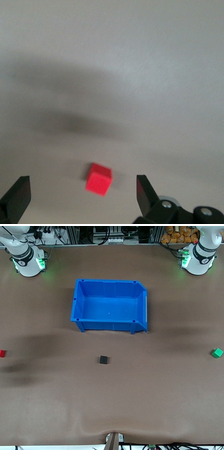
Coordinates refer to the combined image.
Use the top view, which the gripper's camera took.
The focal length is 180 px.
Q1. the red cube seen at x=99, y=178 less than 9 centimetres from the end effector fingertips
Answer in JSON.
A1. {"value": false}

